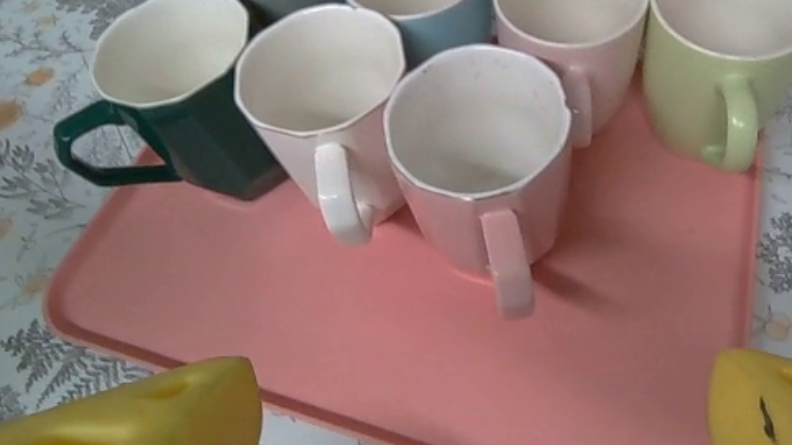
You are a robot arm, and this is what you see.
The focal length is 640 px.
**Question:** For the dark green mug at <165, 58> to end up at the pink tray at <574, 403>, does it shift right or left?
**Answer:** right

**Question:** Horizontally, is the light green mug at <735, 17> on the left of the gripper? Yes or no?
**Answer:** No

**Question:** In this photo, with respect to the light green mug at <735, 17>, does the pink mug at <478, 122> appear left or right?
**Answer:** left

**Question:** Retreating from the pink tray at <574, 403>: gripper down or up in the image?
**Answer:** up

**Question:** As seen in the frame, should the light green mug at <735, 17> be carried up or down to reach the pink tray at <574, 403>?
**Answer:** down

